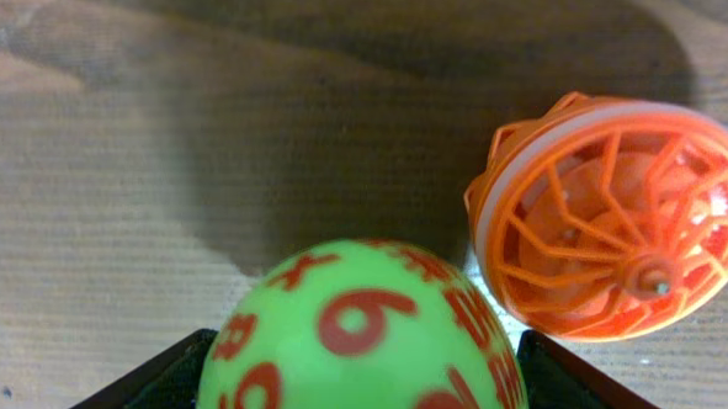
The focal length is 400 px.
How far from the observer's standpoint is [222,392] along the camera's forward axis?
62mm

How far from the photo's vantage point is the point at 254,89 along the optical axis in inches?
3.70

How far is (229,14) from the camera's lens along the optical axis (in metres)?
0.088

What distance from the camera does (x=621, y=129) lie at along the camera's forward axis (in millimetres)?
70

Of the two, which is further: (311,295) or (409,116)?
(409,116)

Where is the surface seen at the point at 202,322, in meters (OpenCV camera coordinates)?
(-0.050, 0.037, 0.124)

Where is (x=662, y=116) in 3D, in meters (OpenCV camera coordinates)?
(0.052, -0.015, 0.069)

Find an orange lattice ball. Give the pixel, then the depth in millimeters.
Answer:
(611, 234), 72 millimeters

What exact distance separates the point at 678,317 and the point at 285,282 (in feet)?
0.267

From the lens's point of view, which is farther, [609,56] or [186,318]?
[186,318]

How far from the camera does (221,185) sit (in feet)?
0.343

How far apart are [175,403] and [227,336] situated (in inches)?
0.83

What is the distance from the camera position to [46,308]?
0.412 ft

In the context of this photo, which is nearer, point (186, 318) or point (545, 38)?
point (545, 38)

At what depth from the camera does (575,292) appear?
79 mm

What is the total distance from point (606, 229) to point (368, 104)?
2.18 inches

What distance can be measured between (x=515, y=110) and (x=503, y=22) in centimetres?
1.9

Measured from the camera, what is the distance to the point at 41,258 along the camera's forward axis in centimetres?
11.8
